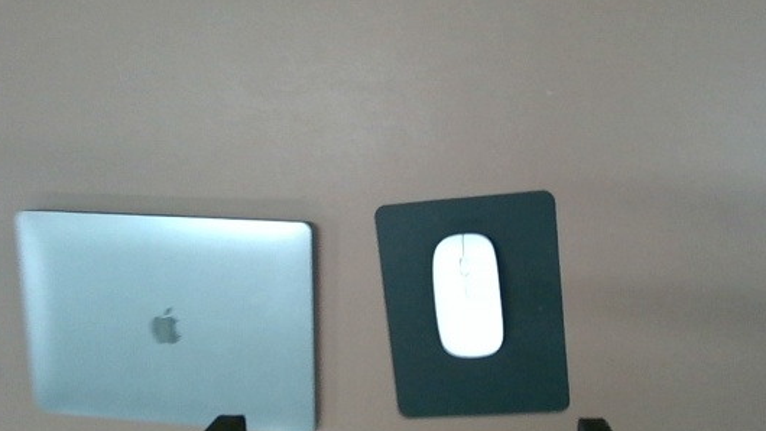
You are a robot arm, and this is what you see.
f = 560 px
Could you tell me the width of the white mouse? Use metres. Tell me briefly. The width of the white mouse is 0.057 meters.
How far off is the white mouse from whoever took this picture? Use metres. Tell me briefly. The estimated depth of the white mouse from the camera is 0.490 meters.
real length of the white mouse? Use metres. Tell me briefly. The maximum extent of the white mouse is roughly 0.111 meters.
